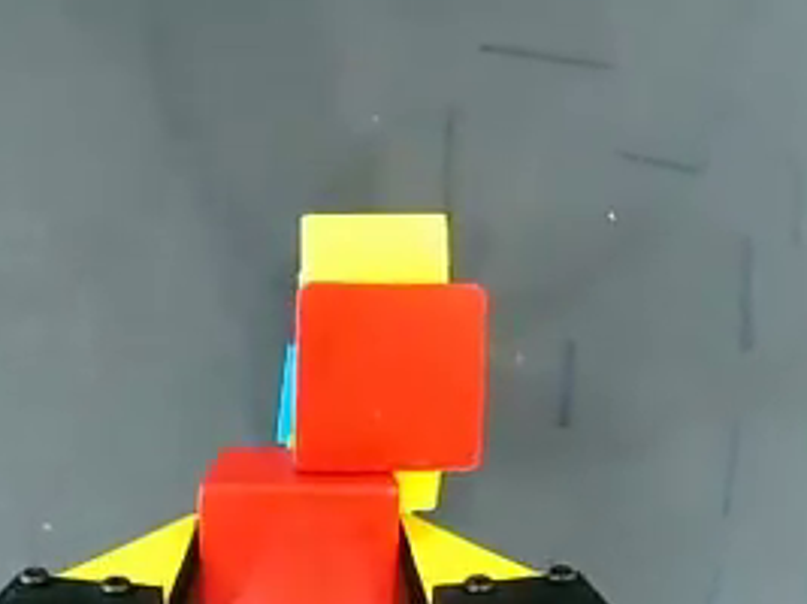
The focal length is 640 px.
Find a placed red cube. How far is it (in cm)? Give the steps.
Pixel: (391, 369)
Edges: (297, 379), (488, 379)
Size in the image = 488 − 297 = 191 px
Real size ≈ 3.0 cm
Distance = focal length × real size ÷ size in the image = 640 × 3.0 ÷ 191 = 10.1 cm
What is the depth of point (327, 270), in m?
0.126
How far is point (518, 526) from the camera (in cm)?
21.2
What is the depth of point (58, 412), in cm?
21.2
